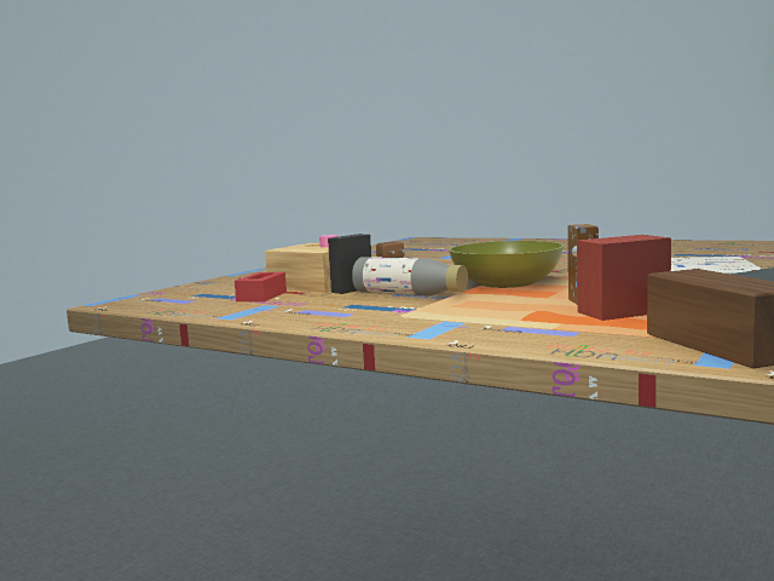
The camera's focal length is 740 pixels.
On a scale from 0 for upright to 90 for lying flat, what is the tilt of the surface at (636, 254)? 0°
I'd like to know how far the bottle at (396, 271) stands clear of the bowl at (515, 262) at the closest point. 0.8in
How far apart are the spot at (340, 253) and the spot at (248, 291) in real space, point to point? 4.6in
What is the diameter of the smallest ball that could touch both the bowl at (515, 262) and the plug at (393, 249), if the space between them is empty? 9.7in
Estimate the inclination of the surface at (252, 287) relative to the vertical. 1°
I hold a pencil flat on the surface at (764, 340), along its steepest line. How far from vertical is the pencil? 0°
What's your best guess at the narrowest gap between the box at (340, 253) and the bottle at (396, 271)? 0.4in
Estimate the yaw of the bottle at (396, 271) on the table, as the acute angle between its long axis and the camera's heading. 58°
